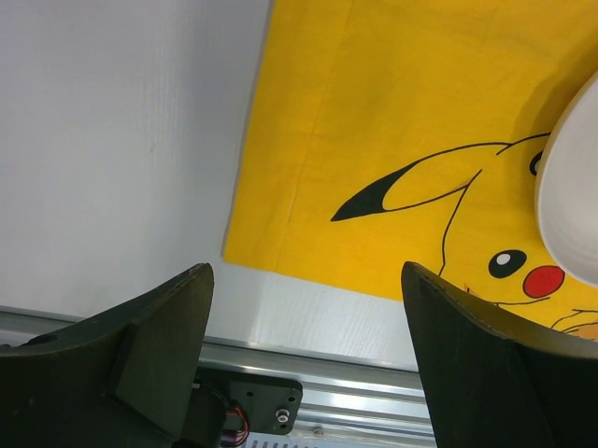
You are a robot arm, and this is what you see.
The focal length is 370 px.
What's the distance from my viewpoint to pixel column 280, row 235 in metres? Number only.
0.277

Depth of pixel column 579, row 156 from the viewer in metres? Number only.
0.249

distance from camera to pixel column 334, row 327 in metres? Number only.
0.322

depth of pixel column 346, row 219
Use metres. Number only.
0.273

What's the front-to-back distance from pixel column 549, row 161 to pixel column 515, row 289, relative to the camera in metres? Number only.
0.069

